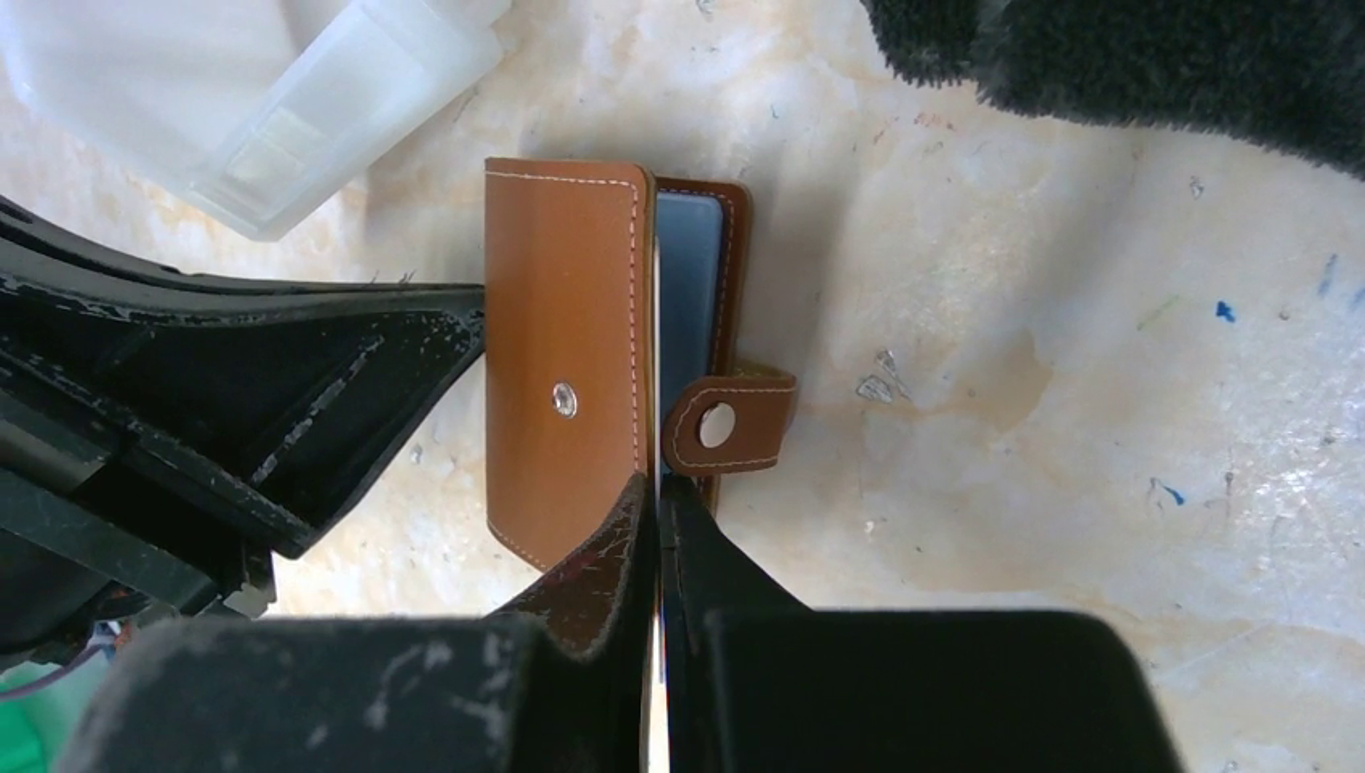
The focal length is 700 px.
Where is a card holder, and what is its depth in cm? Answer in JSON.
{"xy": [580, 430], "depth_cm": 15.7}
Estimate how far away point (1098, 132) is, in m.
0.124
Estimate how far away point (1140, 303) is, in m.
0.126
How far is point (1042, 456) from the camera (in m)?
0.140
